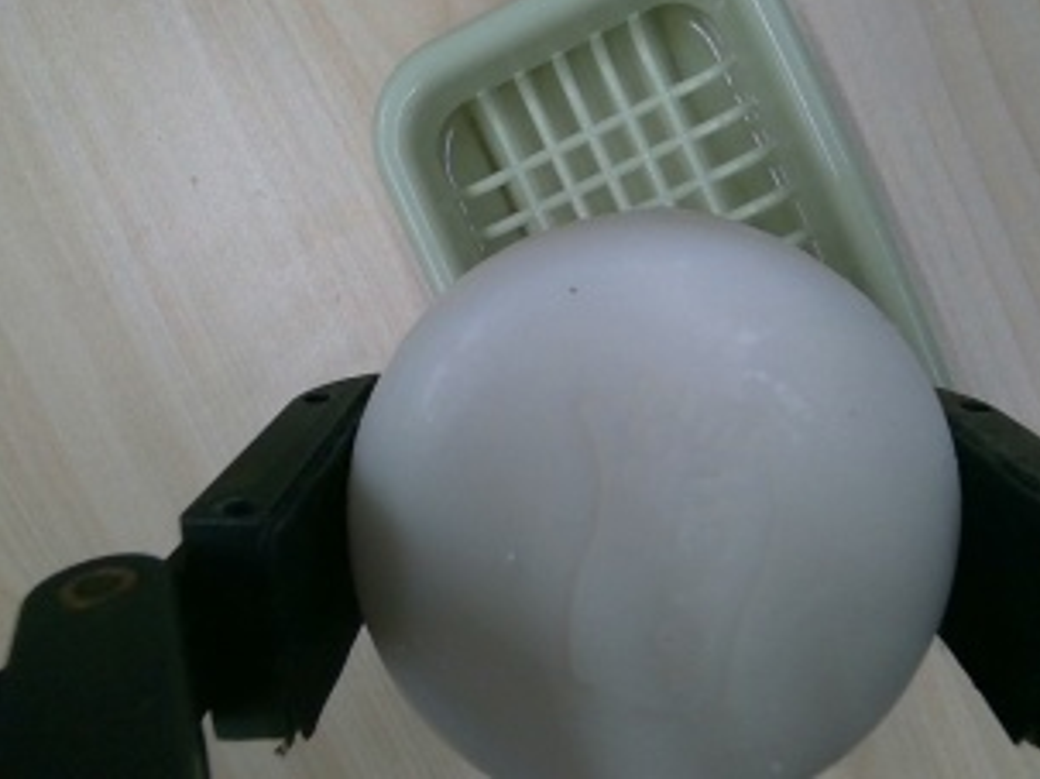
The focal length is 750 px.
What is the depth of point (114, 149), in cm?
18.5
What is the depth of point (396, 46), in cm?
17.7
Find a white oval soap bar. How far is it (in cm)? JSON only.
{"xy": [653, 513], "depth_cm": 6.6}
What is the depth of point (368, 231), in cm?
18.2
